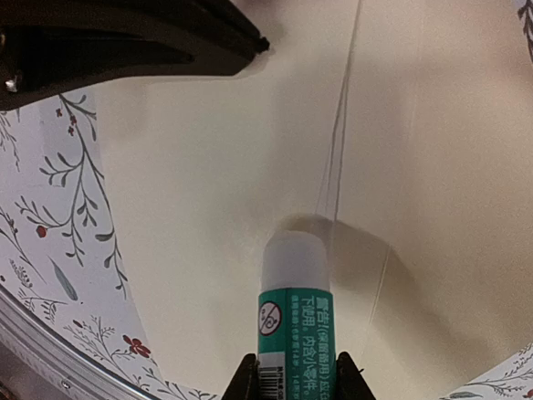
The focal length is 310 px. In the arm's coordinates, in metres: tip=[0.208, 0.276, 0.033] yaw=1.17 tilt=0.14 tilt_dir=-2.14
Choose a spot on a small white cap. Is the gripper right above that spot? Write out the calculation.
Small white cap: at (295, 254)
Spot straight below the gripper: (306, 307)
Gap right in the picture: about -0.003 m
Gap up in the picture: about 0.035 m
Picture right, in the arm's axes = (cos(yaw), sin(yaw)) = (cos(1.17), sin(1.17)) = (0.390, 0.921)
Picture up, in the arm's axes = (-sin(yaw), cos(yaw)) = (-0.921, 0.390)
Move = gap right * picture right + gap up * picture up = -0.003 * (0.390, 0.921) + 0.035 * (-0.921, 0.390) = (-0.033, 0.011) m
Target = tip + move = (0.208, 0.276) + (-0.033, 0.011) = (0.175, 0.287) m
Length of the move = sqrt((-0.033)^2 + 0.011^2) = 0.035 m
Lined up (within 0.02 m)? 0.035 >= 0.02, so no
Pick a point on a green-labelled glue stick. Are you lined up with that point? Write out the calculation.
Green-labelled glue stick: at (297, 372)
Spot straight below the gripper: (306, 307)
Gap right in the picture: about 0.001 m
Gap up in the picture: about 0.016 m (as if seen from straight overhead; perspective puts the point's pixel below the landing spot)
Picture right, in the arm's axes = (cos(yaw), sin(yaw)) = (cos(1.17), sin(1.17)) = (0.390, 0.921)
Picture up, in the arm's axes = (-sin(yaw), cos(yaw)) = (-0.921, 0.390)
Move = gap right * picture right + gap up * picture up = 0.001 * (0.390, 0.921) + 0.016 * (-0.921, 0.390) = (-0.014, 0.007) m
Target = tip + move = (0.208, 0.276) + (-0.014, 0.007) = (0.194, 0.283) m
Length of the move = sqrt((-0.014)^2 + 0.007^2) = 0.016 m
Lined up (within 0.02 m)? 0.016 < 0.02, so yes
